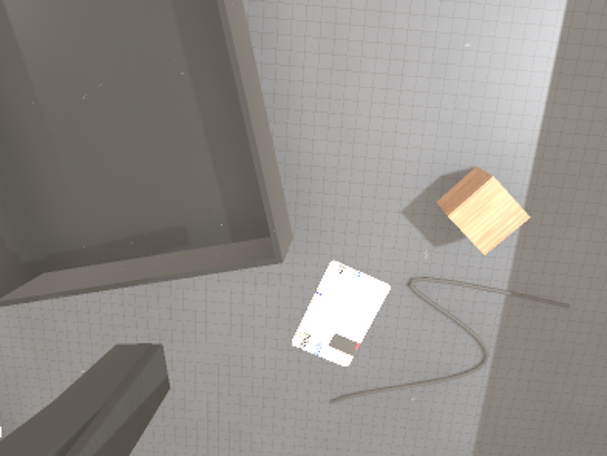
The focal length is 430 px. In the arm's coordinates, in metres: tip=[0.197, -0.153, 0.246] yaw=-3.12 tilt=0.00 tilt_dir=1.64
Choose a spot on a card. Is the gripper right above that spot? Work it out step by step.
Card: at (340, 314)
Spot straight below the gripper: (364, 172)
Error right in the picture ≈ -0.023 m
Error up in the picture ≈ -0.120 m
Picture right, in the arm's axes = (cos(yaw), sin(yaw)) = (cos(-3.12), sin(-3.12)) = (-1.000, -0.022)
Picture up, in the arm's axes = (-sin(yaw), cos(yaw)) = (0.022, -1.000)
Move = error right × picture right + error up × picture up = -0.023 × (-1.000, -0.022) + (-0.120) × (0.022, -1.000) = (0.020, 0.121) m
New position = tip + move = (0.197, -0.153) + (0.020, 0.121) = (0.217, -0.032) m
Length of the move = √(0.020² + 0.121²) = 0.123 m
Lined up (within 0.02 m)? 0.123 ≥ 0.02, so no
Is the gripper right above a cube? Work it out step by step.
Cube: at (482, 209)
Spot straight below the gripper: (364, 172)
Error right in the picture ≈ 0.079 m
Error up in the picture ≈ -0.021 m
Picture right, in the arm's axes = (cos(yaw), sin(yaw)) = (cos(-3.12), sin(-3.12)) = (-1.000, -0.022)
Picture up, in the arm's axes = (-sin(yaw), cos(yaw)) = (0.022, -1.000)
Move = error right × picture right + error up × picture up = 0.079 × (-1.000, -0.022) + (-0.021) × (0.022, -1.000) = (-0.079, 0.019) m
New position = tip + move = (0.197, -0.153) + (-0.079, 0.019) = (0.118, -0.134) m
Length of the move = √((-0.079)² + 0.019²) = 0.081 m
Lined up (within 0.02 m)? 0.081 ≥ 0.02, so no
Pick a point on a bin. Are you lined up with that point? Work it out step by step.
Bin: at (70, 61)
Spot straight below the gripper: (364, 172)
Error right in the picture ≈ -0.208 m
Error up in the picture ≈ 0.089 m
Picture right, in the arm's axes = (cos(yaw), sin(yaw)) = (cos(-3.12), sin(-3.12)) = (-1.000, -0.022)
Picture up, in the arm's axes = (-sin(yaw), cos(yaw)) = (0.022, -1.000)
Move = error right × picture right + error up × picture up = -0.208 × (-1.000, -0.022) + 0.089 × (0.022, -1.000) = (0.210, -0.084) m
New position = tip + move = (0.197, -0.153) + (0.210, -0.084) = (0.407, -0.237) m
Length of the move = √(0.210² + (-0.084)²) = 0.226 m
Lined up (within 0.02 m)? 0.226 ≥ 0.02, so no
